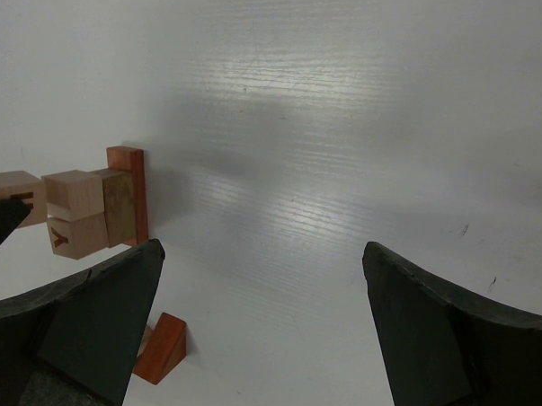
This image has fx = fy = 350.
Input: Looking at this photo, what's the depth of the point at 306,286 in inches?
Output: 10.5
Input: Looking at this photo, what's the depth of the point at 260,79 in inches?
Output: 9.5
Input: Looking at this photo, what's the depth of the point at 278,344 in inches?
Output: 11.6
Input: Looking at this photo, what's the depth of the point at 47,339 in inches?
Output: 3.0
Input: Looking at this photo, what's the depth of the point at 413,68 in inches?
Output: 7.7
